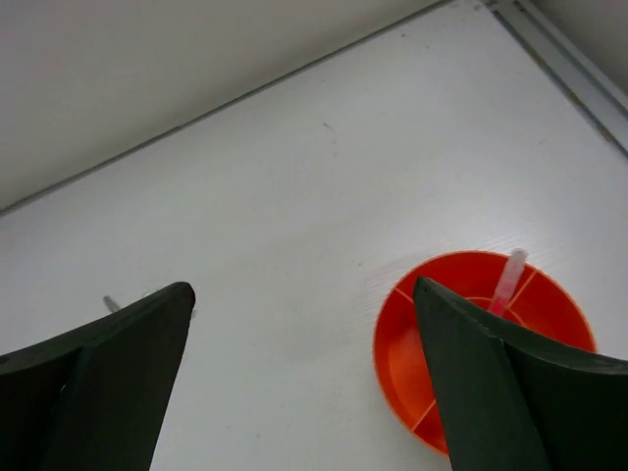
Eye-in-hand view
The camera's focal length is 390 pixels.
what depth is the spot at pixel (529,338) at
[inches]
3.4
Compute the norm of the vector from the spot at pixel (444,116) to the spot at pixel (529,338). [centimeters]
43.4
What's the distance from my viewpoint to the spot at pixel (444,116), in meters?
0.471
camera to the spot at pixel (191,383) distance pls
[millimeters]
426
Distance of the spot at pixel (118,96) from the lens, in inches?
21.8
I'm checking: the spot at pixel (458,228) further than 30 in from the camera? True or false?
false
